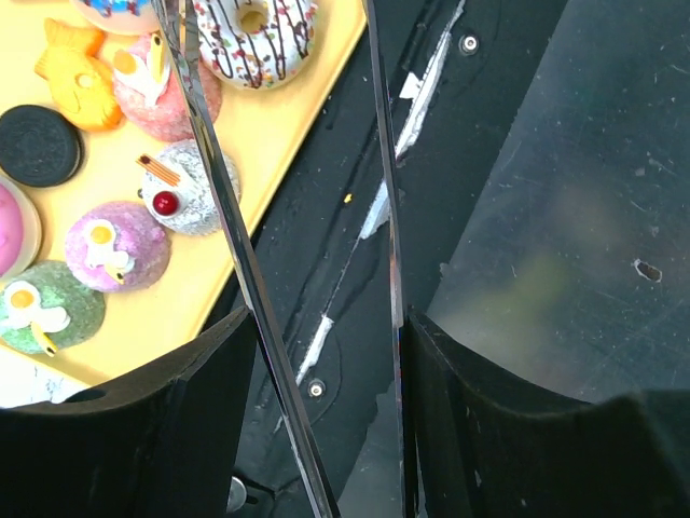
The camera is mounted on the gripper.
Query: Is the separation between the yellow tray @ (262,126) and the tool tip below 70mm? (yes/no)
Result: No
